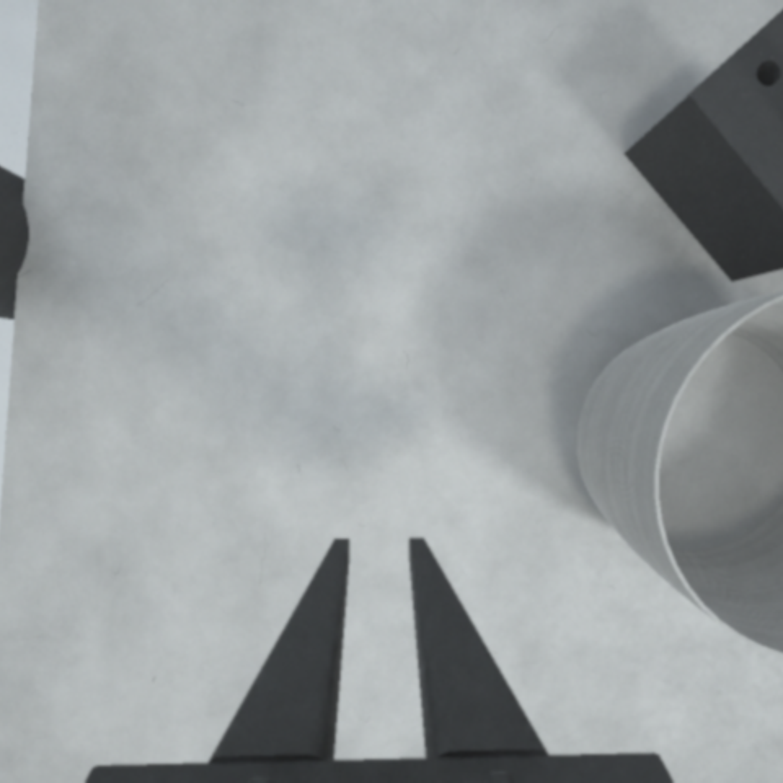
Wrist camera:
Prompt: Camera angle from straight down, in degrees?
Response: 4

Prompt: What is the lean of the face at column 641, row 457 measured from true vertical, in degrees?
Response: 1

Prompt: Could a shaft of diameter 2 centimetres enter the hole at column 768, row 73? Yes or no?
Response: No.

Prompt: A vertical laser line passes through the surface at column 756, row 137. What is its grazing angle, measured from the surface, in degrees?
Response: 90

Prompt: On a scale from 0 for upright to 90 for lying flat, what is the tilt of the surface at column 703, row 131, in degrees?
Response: 0

